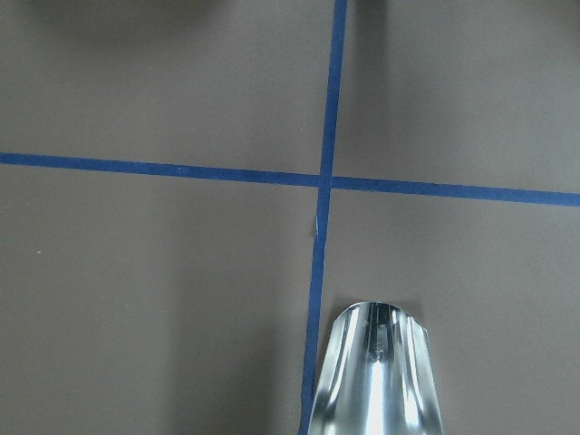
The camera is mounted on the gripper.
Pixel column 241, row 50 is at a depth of 35.1 centimetres.
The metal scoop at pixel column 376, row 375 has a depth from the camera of 31.8 centimetres.
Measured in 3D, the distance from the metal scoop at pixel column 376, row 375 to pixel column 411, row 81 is 23.4 centimetres.
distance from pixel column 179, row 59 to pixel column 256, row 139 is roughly 9.5 centimetres
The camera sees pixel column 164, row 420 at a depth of 35.3 centimetres.
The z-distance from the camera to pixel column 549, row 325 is 32.9 centimetres.
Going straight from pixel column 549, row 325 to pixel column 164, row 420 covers 32.3 centimetres.
